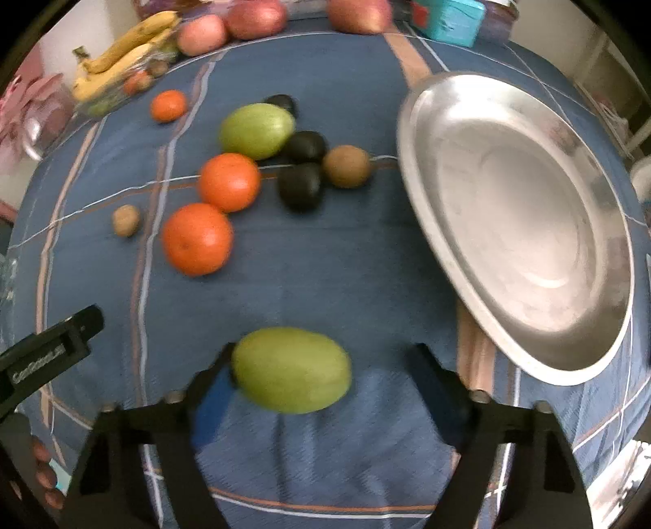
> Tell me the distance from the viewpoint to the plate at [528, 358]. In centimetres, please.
9.1 centimetres.
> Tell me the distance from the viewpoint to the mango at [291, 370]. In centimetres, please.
10.0 centimetres.
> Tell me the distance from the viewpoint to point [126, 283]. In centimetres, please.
14.9 centimetres.
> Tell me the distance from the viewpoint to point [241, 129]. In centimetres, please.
12.9 centimetres.
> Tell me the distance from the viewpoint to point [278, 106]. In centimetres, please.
13.3 centimetres.
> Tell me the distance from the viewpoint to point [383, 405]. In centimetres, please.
12.3 centimetres.
